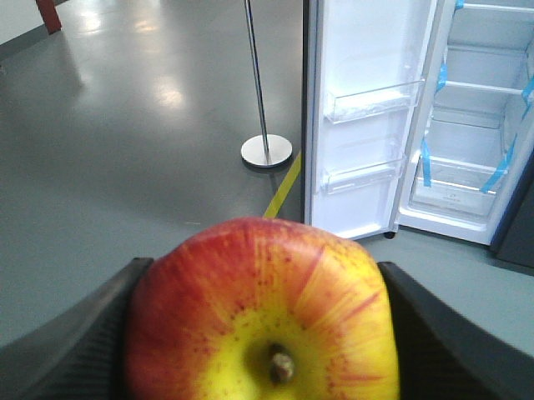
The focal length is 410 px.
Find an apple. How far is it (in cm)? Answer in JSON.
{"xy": [264, 308], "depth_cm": 9.1}
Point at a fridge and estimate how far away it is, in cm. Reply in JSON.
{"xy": [418, 116], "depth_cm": 130.3}
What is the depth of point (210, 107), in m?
2.618
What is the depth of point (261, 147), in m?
2.201
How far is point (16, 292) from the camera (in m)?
1.610
